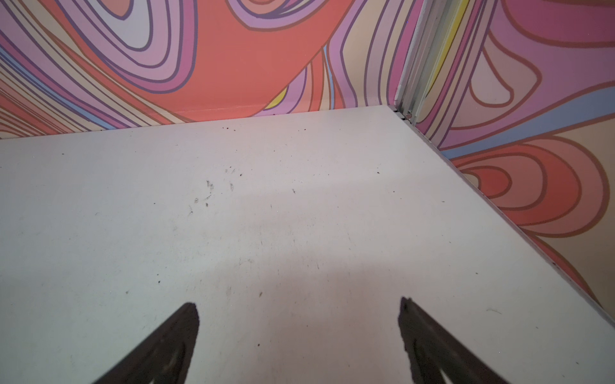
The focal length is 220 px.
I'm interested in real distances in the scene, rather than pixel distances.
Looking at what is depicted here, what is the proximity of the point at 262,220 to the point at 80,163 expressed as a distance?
27.5 centimetres

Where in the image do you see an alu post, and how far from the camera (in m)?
[411, 56], 0.384 m

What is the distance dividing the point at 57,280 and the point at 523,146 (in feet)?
1.609

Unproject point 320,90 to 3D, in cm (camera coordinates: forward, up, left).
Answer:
(40.1, 17.8, -4.7)

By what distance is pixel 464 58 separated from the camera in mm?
316

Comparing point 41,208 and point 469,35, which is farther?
point 469,35

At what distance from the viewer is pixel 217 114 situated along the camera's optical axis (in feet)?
1.314

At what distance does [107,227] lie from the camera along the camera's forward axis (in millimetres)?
219

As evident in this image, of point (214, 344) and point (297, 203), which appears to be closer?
point (214, 344)

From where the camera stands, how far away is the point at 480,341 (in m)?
0.147

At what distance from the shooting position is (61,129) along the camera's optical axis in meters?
0.376

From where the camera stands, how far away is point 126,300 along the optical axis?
170 mm

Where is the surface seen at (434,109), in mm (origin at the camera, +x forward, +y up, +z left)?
(384, 138, -249)

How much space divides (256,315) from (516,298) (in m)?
0.200

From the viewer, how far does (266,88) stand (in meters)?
0.386

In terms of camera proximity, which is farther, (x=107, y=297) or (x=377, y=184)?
(x=377, y=184)

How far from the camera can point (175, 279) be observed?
0.180m

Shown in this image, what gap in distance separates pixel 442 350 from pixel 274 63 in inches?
15.56
